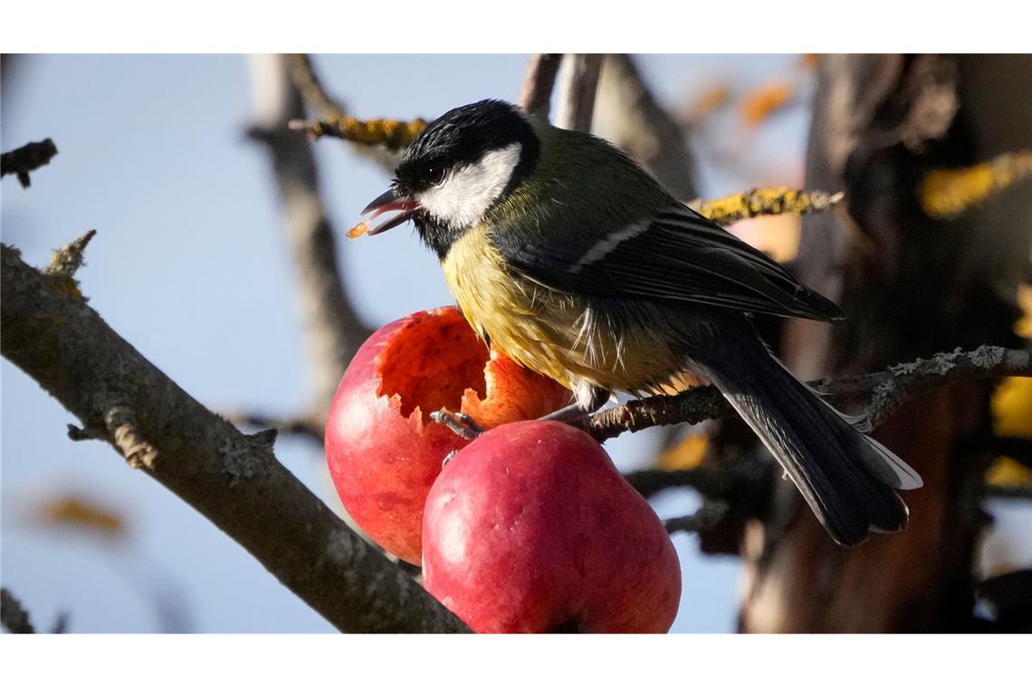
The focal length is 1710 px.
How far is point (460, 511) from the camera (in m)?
0.320
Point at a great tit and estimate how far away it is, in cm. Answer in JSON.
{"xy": [627, 294], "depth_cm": 39.1}
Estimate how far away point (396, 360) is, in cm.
35.8
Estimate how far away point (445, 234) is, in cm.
41.1
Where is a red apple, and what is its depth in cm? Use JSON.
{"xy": [547, 539], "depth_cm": 31.6}
